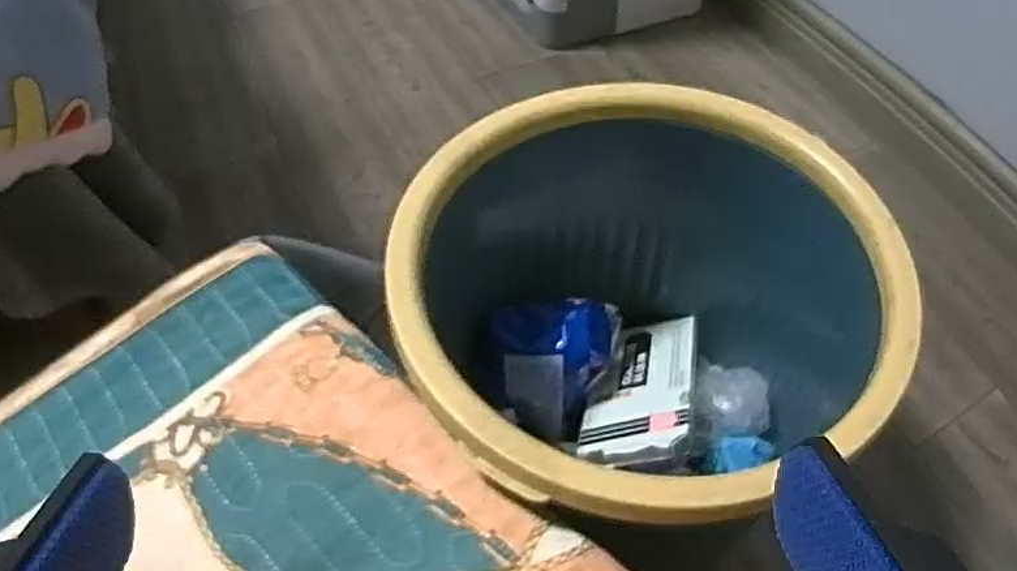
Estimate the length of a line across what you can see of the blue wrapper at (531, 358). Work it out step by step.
Physical size ≈ 7.7 cm
Opposite edges: (486, 345), (601, 379)
Size in pixels = √((601 − 486)² + (379 − 345)²) = 120 px
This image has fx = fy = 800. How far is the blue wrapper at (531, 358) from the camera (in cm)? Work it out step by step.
Depth = focal length × physical size / size in pixels = 800 × 7.7 / 120 = 51.3 cm
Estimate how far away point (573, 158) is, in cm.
47.0
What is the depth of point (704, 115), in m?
0.447
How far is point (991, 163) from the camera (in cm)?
68.3
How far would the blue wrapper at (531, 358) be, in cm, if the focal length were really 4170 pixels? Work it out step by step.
Depth = focal length × physical size / size in pixels = 4170 × 7.7 / 120 = 267.6 cm
